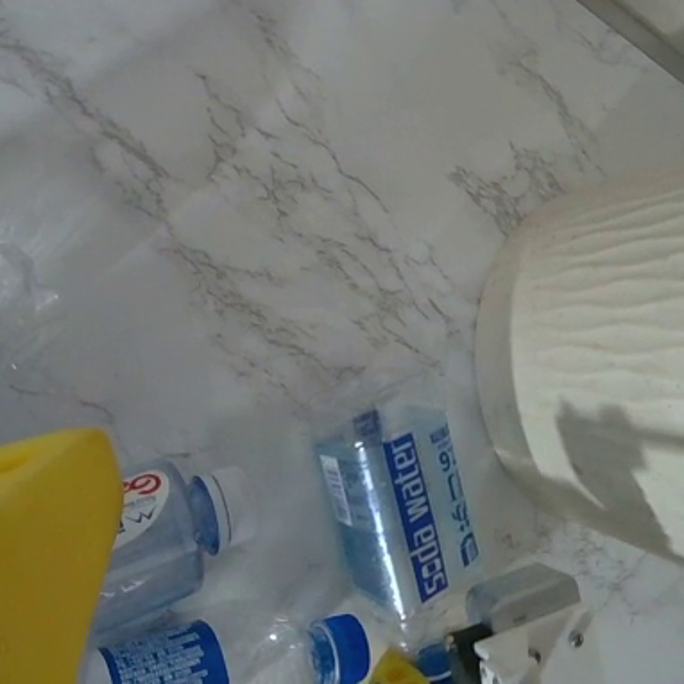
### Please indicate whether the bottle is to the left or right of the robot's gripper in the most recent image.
left

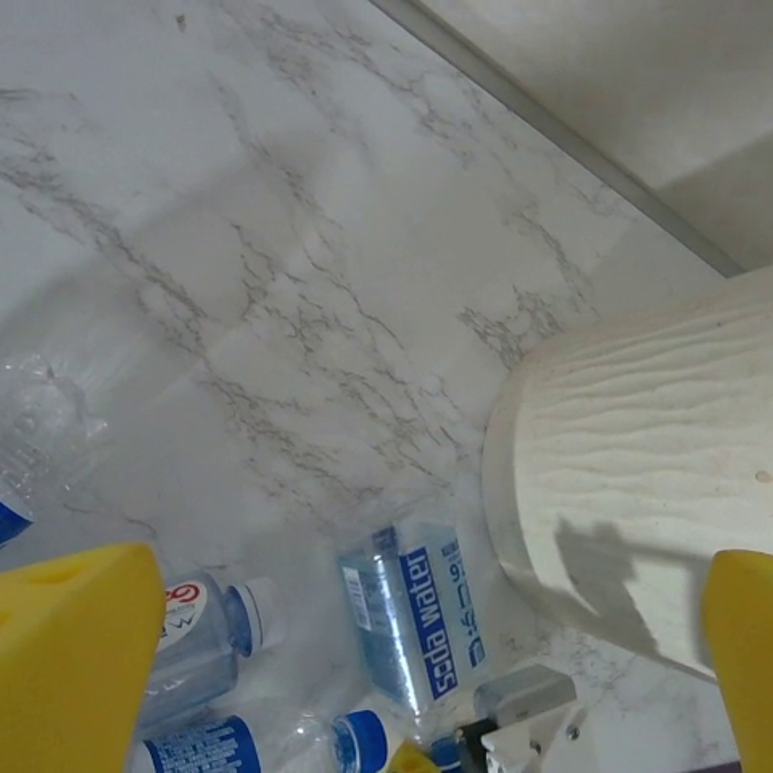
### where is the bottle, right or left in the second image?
left

